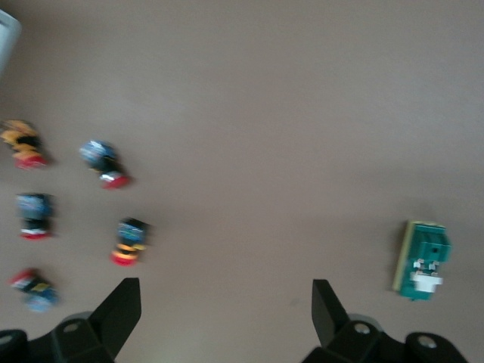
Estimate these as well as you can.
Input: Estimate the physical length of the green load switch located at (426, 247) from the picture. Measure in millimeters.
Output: It comes to about 125 millimetres.
